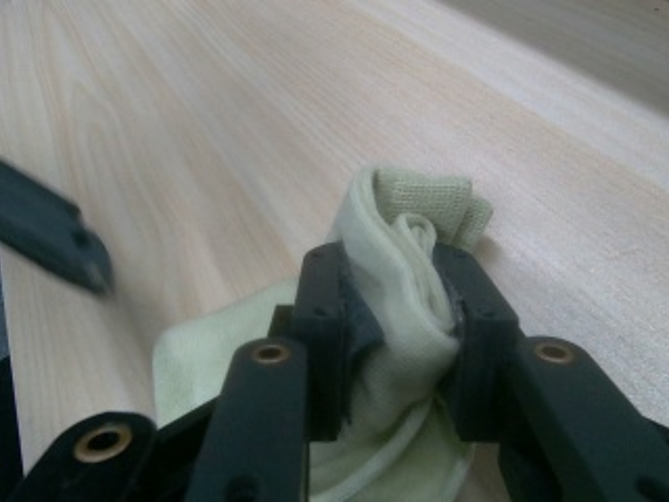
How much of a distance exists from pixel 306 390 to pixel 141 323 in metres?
0.116

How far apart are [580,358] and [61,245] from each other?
9.7cm

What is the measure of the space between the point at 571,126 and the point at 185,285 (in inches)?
5.09

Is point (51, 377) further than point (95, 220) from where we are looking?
No

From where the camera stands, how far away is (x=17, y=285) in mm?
194

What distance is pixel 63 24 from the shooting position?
30.1cm

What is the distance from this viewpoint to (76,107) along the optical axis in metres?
0.245

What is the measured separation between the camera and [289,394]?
2.24 inches

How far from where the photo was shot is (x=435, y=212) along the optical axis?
9.5 centimetres

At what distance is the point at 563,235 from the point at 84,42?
29.3 centimetres

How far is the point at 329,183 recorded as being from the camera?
149mm

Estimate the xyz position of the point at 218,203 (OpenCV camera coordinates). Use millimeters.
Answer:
(-42, -17, 167)

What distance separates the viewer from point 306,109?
0.556 feet

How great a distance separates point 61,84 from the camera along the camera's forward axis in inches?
10.41

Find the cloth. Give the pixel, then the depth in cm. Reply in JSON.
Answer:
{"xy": [402, 275], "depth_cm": 8.0}

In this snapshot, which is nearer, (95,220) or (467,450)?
(467,450)

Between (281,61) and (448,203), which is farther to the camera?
(281,61)

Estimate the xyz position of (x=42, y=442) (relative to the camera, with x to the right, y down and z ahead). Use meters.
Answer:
(-0.095, 0.063, 0.149)
